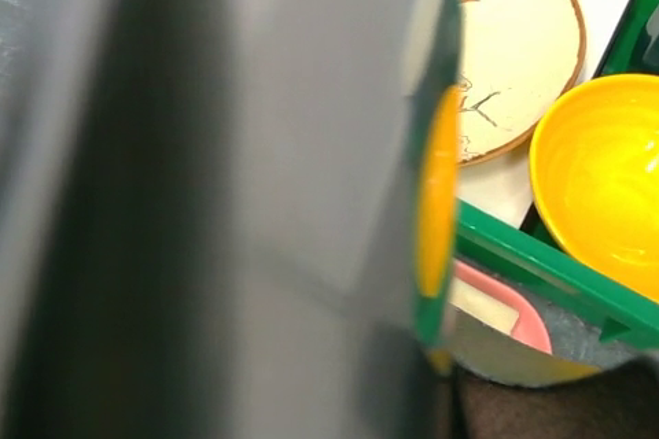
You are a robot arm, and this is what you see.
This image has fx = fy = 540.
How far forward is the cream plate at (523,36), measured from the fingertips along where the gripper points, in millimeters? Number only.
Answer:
200
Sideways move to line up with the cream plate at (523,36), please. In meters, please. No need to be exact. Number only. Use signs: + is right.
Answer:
0.14
